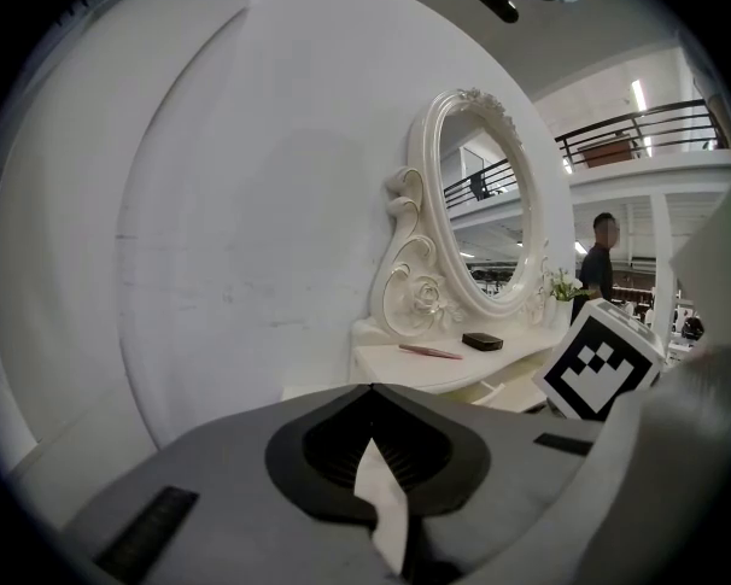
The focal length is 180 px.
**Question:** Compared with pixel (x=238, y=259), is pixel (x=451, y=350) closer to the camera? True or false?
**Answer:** false

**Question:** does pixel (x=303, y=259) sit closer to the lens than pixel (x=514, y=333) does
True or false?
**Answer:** true

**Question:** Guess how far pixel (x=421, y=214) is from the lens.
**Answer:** 0.312 m, roughly.

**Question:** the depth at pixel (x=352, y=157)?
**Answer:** I'd say 0.302 m.

